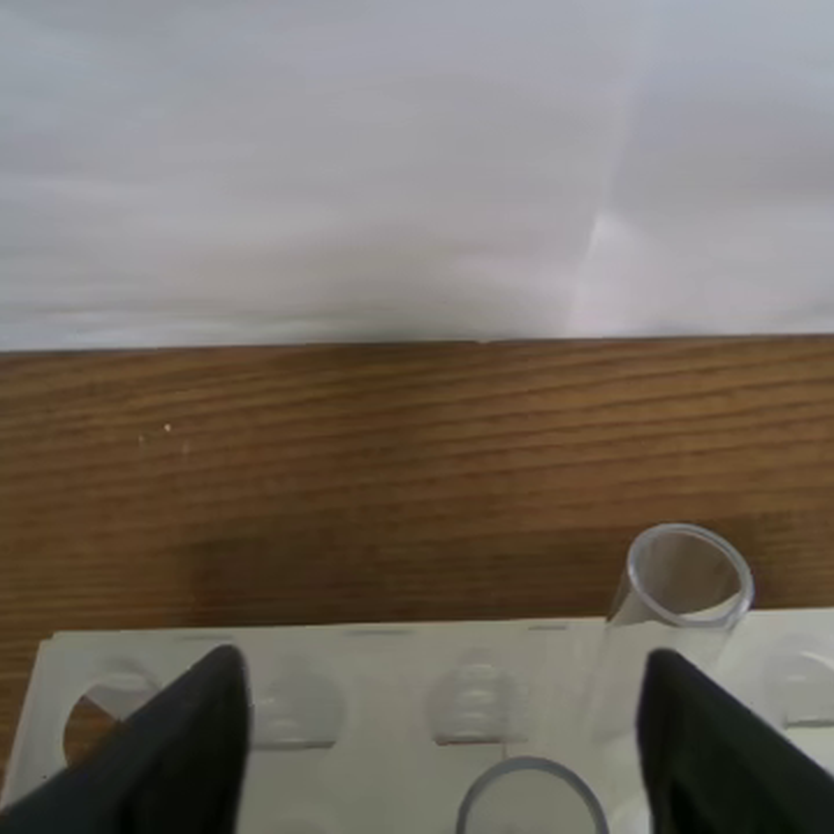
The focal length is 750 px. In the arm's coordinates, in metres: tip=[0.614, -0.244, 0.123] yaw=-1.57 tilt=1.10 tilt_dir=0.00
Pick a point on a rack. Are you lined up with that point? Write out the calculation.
Rack: at (406, 765)
Spot straight below the gripper: (439, 755)
Gap right in the picture ≈ -0.005 m
Gap up in the picture ≈ -0.001 m
Picture right, in the arm's axes = (cos(yaw), sin(yaw)) = (cos(-1.57), sin(-1.57)) = (0.001, -1.000)
Picture up, in the arm's axes = (-sin(yaw), cos(yaw)) = (1.000, 0.001)
Move = gap right × picture right + gap up × picture up = -0.005 × (0.001, -1.000) + (-0.001) × (1.000, 0.001) = (-0.001, 0.005) m
New position = tip + move = (0.614, -0.244) + (-0.001, 0.005) = (0.613, -0.239) m
Distance to move = √((-0.001)² + 0.005²) = 0.005 m
Lined up (within 0.02 m)? 0.005 < 0.02, so yes
